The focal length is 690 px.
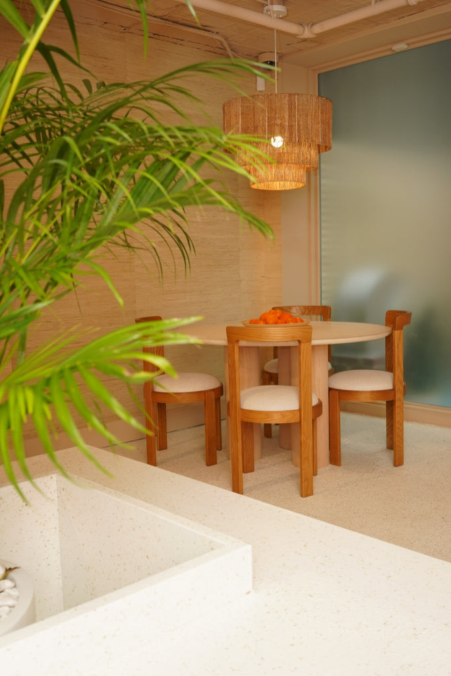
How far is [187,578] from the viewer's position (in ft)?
3.92

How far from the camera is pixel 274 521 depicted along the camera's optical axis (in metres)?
1.64

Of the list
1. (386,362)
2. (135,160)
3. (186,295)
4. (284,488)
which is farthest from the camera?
(186,295)

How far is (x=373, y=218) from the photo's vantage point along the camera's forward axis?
5.61 meters

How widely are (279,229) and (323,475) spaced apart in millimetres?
2787

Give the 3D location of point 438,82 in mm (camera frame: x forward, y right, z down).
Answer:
(5090, 1584, -1897)

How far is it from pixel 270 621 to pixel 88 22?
4.50m

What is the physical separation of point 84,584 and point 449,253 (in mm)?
4143

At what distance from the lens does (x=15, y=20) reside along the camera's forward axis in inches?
39.4

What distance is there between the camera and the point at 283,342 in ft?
12.7

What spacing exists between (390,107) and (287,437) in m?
2.76

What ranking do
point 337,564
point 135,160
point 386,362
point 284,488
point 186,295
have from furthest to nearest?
point 186,295 > point 386,362 > point 284,488 > point 337,564 > point 135,160

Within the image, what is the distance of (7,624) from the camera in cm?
129

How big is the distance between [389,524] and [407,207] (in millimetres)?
2924

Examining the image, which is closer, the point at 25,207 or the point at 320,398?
the point at 25,207

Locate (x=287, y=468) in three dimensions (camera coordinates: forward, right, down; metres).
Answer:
(4.18, 0.38, 0.79)

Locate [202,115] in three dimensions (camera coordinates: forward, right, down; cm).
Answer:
(545, -18, -177)

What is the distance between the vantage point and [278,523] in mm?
1629

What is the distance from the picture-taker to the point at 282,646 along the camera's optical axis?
3.73 ft

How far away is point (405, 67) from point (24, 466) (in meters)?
5.28

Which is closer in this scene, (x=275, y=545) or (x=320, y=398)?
(x=275, y=545)

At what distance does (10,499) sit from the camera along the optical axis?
1692mm
